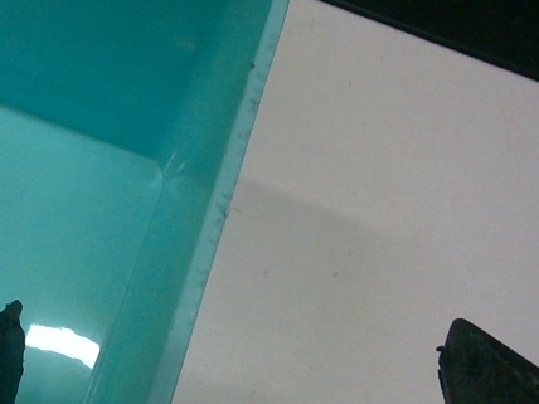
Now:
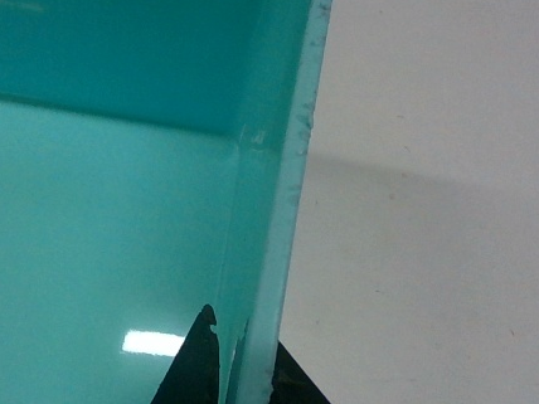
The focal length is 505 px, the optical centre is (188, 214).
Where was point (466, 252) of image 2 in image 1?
[404, 332]
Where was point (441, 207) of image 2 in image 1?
[388, 285]
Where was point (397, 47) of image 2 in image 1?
[369, 121]
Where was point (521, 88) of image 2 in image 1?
[472, 177]
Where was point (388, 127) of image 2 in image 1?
[351, 201]
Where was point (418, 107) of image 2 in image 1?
[380, 185]
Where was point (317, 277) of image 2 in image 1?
[269, 344]
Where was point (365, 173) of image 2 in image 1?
[325, 245]
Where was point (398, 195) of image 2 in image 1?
[352, 270]
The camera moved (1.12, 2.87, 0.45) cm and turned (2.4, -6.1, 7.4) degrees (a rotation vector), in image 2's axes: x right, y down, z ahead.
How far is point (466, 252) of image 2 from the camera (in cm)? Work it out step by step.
In image 1: (404, 332)
Lens distortion: small
With the camera's turn undone = (404, 332) rotated by (-2.4, 6.1, -7.4) degrees = (489, 327)
Shift in y = 327 - 252 = 75 px
Pixels from centre = 327 - 214 = 113 px
Depth = (focal length · move down - pixels from centre · move ahead) / shift = (505 · 2.87 - 113 · 0.45) / 75 = (1449.35 - 50.85) / 75 = 1398.5 / 75 = 18.6 cm
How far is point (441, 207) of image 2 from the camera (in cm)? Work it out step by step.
In image 1: (388, 285)
Lens distortion: small
With the camera's turn undone = (388, 285) rotated by (-2.4, 6.1, -7.4) degrees = (464, 279)
Shift in y = 279 - 207 = 72 px
Pixels from centre = 279 - 214 = 65 px
Depth = (focal length · move down - pixels from centre · move ahead) / shift = (505 · 2.87 - 65 · 0.45) / 72 = (1449.35 - 29.25) / 72 = 1420.1 / 72 = 19.7 cm
